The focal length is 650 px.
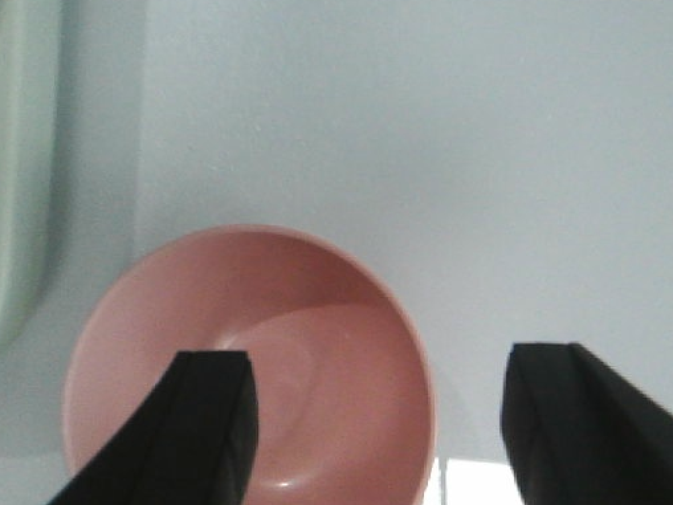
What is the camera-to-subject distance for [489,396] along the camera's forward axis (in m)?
0.289

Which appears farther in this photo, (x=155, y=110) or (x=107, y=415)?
(x=155, y=110)

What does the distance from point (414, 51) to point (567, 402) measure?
0.764 feet

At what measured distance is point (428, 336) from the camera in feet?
0.956

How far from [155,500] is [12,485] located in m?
0.267

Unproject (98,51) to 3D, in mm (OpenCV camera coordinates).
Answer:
(-108, -92, 300)

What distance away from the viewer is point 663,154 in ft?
0.942

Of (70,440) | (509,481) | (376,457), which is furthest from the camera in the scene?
(509,481)

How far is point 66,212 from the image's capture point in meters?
0.298

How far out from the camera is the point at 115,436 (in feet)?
0.306

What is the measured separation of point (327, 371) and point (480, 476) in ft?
0.268

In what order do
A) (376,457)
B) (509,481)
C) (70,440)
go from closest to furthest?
(70,440)
(376,457)
(509,481)

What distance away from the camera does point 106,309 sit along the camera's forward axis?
0.798 feet

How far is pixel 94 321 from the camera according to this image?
0.242 meters

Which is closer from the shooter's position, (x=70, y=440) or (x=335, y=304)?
(x=70, y=440)

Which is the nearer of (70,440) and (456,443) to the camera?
(70,440)

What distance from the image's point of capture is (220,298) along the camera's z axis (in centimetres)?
27.2

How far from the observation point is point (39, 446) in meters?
0.306

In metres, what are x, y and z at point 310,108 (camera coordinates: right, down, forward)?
(-0.012, -0.065, 0.292)

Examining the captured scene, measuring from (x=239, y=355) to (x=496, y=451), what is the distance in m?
0.210

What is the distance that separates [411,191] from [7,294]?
16.7 cm

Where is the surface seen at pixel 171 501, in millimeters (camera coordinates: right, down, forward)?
(-20, 30, 81)

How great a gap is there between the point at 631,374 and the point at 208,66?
0.759 ft
